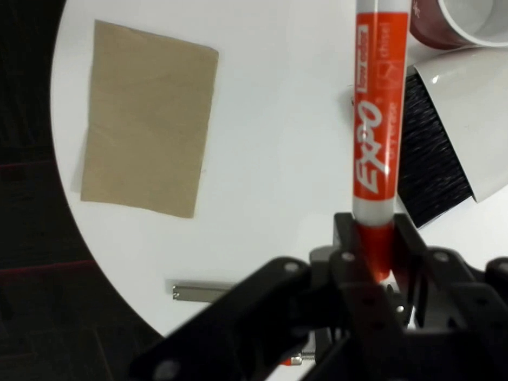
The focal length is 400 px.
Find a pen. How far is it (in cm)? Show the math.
Location: (382, 123)
Edge pixels: (353, 138), (400, 141)
Apparent size = √((400 - 353)² + (141 - 138)²) = 47 px
True size ≈ 1.7 cm
Distance = focal length · true size / apparent size = 400 · 1.7 / 47 = 14.5 cm
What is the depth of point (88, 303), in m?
1.247
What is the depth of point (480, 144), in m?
0.363
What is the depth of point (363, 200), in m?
0.151
